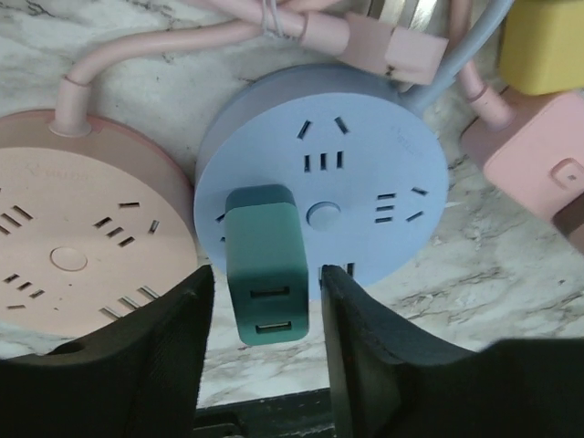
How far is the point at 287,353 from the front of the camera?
0.281m

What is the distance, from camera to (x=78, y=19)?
0.136 m

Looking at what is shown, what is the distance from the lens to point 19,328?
0.229 m

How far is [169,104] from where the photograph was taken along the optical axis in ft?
0.519

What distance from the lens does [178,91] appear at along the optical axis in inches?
6.13

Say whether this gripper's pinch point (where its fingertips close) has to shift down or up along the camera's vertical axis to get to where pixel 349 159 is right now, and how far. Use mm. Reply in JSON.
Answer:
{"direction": "up", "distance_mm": 43}

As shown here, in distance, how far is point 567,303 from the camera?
0.944ft

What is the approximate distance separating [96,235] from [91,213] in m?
0.011

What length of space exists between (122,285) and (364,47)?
0.460 feet

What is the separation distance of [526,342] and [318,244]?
14.3 cm

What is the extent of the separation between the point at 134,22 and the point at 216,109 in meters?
0.042

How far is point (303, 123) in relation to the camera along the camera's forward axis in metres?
0.140

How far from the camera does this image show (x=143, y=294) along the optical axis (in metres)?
0.183

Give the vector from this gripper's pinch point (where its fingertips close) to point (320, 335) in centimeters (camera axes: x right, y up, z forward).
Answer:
(2.9, -6.0, 12.3)

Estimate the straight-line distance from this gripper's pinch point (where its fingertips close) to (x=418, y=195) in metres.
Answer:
0.072

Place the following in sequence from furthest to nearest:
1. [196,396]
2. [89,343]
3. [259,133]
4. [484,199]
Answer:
[484,199] > [259,133] > [196,396] > [89,343]

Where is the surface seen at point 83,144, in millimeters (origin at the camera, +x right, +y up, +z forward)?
(-74, 27, 140)

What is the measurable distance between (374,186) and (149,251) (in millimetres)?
98

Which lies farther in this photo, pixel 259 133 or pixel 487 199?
pixel 487 199

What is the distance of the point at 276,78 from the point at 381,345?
0.366 feet

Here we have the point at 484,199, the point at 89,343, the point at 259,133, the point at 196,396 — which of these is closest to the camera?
the point at 89,343

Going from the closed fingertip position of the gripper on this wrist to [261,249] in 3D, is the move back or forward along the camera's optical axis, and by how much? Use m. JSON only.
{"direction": "back", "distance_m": 0.023}

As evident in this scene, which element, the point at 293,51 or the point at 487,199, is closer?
the point at 293,51

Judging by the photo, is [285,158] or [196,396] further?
[285,158]

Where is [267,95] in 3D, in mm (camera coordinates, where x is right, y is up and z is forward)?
(-9, 45, 144)

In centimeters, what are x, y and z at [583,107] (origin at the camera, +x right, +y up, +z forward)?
(11.2, 4.3, 15.3)

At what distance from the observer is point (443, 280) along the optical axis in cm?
25.2
